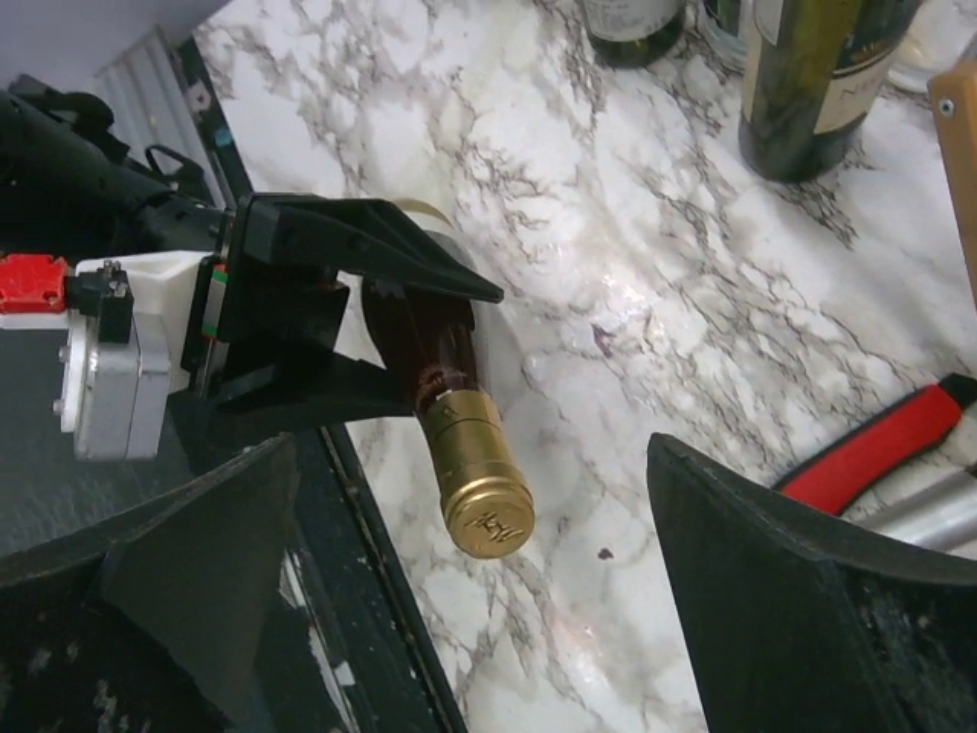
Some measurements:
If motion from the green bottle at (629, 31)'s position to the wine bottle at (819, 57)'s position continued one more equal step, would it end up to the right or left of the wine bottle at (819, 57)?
Right

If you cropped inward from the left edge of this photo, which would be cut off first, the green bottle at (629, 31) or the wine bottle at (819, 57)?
The green bottle

